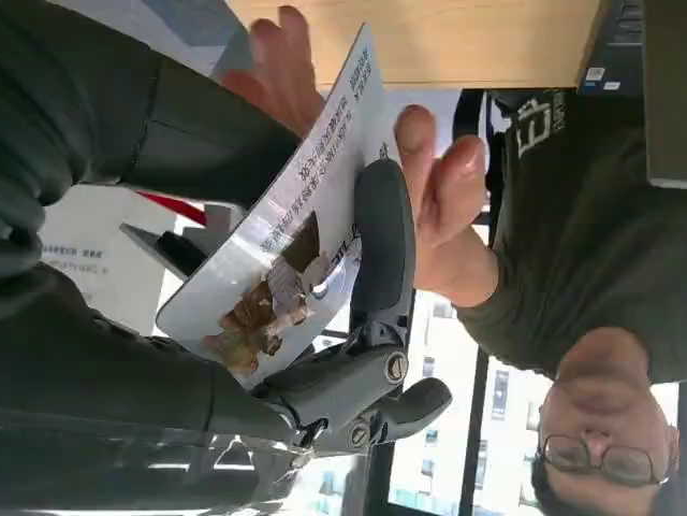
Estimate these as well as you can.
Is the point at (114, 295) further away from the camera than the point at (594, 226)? Yep
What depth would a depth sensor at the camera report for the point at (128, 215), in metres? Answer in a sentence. From where the picture was taken, the point at (128, 215) is about 3.27 m away.
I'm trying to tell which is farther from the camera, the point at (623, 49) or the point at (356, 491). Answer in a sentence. Given the point at (623, 49) and the point at (356, 491), the farther one from the lens is the point at (356, 491).
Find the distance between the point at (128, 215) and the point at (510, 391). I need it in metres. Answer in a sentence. The point at (128, 215) and the point at (510, 391) sit about 2.91 m from each other.
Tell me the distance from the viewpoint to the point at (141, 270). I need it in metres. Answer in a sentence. The point at (141, 270) is at a depth of 3.21 m.
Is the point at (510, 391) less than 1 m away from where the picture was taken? Nope
